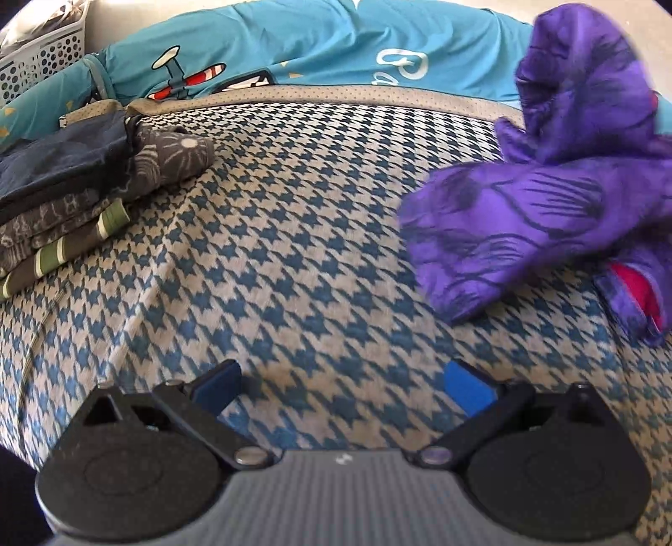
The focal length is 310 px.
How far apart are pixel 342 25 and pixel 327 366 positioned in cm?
44.4

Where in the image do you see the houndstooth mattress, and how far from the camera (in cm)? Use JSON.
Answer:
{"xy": [293, 261], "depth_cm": 20.2}

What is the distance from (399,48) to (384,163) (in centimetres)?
23.3

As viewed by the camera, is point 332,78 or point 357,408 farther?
point 332,78

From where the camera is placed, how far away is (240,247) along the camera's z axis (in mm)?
209

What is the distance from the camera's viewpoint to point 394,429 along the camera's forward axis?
0.134m

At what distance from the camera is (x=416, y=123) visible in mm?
328

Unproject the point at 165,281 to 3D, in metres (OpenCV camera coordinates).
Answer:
(-0.115, -0.005, 0.179)

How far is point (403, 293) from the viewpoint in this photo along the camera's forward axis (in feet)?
0.610

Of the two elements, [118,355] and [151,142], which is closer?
[118,355]

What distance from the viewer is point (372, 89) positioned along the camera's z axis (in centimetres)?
36.5

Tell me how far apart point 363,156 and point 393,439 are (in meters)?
0.248

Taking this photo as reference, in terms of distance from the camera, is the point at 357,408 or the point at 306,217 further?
the point at 306,217

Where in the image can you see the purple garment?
(542, 219)

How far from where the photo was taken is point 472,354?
0.522 ft

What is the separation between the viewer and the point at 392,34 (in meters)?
0.327

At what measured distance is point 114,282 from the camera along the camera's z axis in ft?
0.603

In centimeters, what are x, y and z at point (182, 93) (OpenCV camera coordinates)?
(-26.9, -32.8, 39.7)

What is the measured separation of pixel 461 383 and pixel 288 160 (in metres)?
0.249
